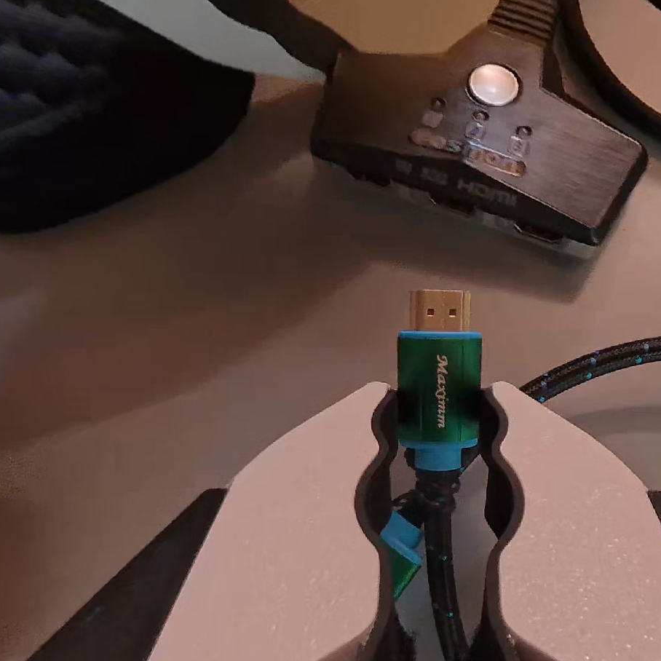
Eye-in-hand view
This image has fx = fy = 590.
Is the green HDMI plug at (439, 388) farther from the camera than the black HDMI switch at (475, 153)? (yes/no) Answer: no
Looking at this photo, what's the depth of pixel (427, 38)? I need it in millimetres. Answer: The depth is 223 millimetres.
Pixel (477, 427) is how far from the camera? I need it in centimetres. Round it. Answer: Its depth is about 13 centimetres.
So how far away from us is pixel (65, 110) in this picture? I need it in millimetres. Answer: It's about 221 millimetres away.
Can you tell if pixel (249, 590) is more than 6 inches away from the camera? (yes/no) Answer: no
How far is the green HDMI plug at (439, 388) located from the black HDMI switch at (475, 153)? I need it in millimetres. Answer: I'd say 78 millimetres.
